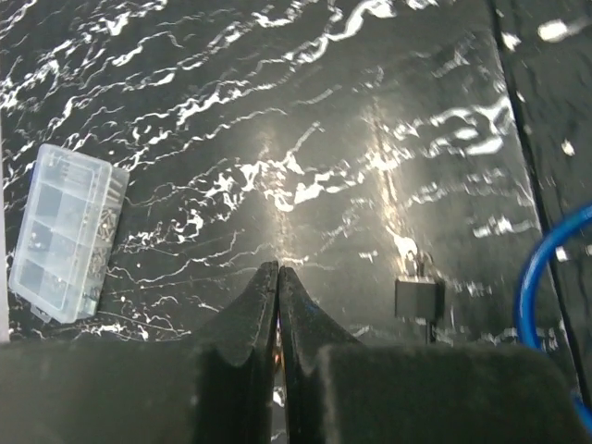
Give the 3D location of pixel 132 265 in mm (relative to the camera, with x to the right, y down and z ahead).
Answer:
(-199, 52, 480)

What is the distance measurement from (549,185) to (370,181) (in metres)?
0.135

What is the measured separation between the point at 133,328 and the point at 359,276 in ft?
0.943

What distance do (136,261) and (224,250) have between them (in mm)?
131

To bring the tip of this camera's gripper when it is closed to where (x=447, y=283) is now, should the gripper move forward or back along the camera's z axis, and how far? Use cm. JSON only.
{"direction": "forward", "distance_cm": 17.5}

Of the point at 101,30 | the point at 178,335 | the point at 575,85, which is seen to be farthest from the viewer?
the point at 101,30

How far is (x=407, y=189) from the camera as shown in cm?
34.3

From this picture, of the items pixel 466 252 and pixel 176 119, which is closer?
pixel 466 252

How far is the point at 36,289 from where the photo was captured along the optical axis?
1.628 ft

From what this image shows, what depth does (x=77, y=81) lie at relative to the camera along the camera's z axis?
0.554 m

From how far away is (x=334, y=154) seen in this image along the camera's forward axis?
37.4 centimetres

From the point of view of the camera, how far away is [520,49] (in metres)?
0.315

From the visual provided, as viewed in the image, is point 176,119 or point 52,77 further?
point 52,77

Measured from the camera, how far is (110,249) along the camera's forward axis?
496 mm

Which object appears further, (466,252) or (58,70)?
(58,70)

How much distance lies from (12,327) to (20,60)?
421 millimetres

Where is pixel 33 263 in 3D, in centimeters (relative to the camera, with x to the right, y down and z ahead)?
(-34.1, 5.3, 50.4)

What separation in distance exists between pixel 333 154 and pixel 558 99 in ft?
0.586

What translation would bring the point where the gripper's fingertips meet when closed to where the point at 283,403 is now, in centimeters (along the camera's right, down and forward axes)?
(0.6, 0.4, -9.8)

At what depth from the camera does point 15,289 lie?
1.679ft

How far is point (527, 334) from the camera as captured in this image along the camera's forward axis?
290mm

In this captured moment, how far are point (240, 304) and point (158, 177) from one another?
15.97 inches

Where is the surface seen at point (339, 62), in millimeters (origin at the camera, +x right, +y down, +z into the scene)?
(40, -150, 379)

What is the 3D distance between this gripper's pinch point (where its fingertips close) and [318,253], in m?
0.227

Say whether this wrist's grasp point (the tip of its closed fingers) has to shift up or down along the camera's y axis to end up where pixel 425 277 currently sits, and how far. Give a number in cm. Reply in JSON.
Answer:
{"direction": "down", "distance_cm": 2.6}

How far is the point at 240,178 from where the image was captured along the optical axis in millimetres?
419

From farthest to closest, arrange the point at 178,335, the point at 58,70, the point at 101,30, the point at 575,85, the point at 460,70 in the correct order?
1. the point at 58,70
2. the point at 101,30
3. the point at 178,335
4. the point at 460,70
5. the point at 575,85
